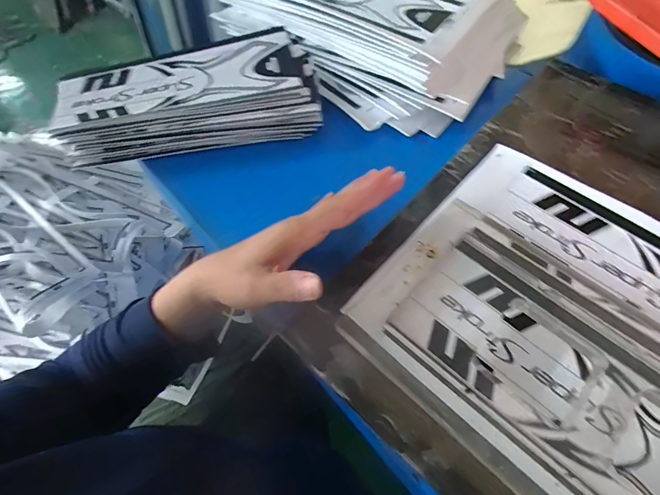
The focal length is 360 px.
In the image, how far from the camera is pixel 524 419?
0.234 metres

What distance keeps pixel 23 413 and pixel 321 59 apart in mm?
469

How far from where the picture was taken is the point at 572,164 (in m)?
0.352

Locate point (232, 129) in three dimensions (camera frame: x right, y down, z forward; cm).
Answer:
(-10.6, -12.8, 39.6)

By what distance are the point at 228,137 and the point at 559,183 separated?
0.338 m

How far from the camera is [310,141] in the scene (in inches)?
16.74

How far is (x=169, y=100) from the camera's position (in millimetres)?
395

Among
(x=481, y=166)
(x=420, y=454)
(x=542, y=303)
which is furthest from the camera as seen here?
(x=481, y=166)

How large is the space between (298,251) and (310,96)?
0.693 ft

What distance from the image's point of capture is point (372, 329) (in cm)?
26.4

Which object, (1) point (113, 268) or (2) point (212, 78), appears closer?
(2) point (212, 78)

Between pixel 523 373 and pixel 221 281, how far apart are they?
22.7cm

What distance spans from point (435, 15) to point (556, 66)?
6.01 inches

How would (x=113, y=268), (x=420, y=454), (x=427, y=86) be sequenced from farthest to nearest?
(x=113, y=268), (x=427, y=86), (x=420, y=454)

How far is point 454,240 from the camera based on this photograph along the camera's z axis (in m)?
0.295

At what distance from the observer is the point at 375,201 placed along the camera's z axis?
291 millimetres

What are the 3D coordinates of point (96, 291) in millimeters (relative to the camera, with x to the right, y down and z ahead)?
(-339, 64, 526)

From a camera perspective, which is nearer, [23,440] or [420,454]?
[420,454]

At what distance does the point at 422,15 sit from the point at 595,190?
0.277m

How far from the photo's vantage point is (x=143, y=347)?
0.349 meters

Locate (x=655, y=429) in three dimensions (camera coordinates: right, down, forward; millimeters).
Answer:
(210, 117, 234)

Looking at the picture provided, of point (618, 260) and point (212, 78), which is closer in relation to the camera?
point (618, 260)

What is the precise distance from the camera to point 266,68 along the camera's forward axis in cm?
41.8
